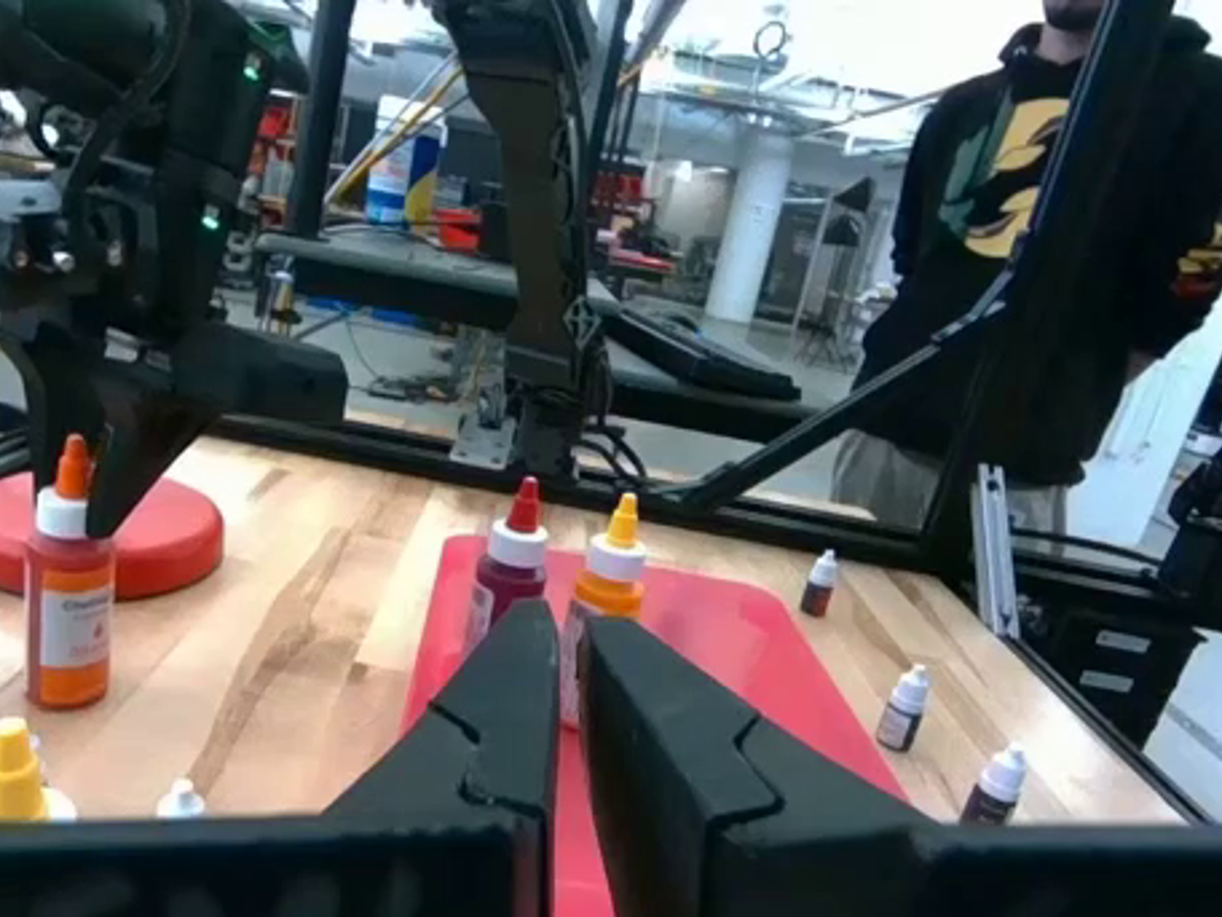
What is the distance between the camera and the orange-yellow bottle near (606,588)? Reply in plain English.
Maybe 42.4 cm.
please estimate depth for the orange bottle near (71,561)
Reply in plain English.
Estimated at 36.0 cm.
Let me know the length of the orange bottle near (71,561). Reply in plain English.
11.8 cm.
